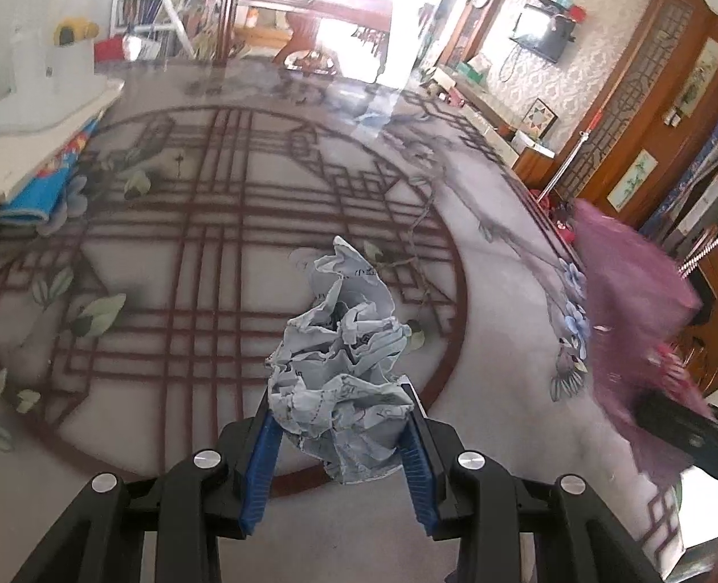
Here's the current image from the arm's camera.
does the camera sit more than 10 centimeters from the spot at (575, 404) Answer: Yes.
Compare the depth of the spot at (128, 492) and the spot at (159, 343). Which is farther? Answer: The spot at (159, 343).
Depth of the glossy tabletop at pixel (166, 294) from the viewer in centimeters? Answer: 19.9 centimeters.
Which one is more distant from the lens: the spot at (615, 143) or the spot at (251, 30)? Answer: The spot at (615, 143).
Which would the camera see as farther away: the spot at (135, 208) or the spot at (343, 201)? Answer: The spot at (343, 201).
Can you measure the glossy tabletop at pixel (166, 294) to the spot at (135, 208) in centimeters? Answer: 9.5 centimeters.
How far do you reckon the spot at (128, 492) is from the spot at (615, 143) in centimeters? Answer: 267.5 centimeters.
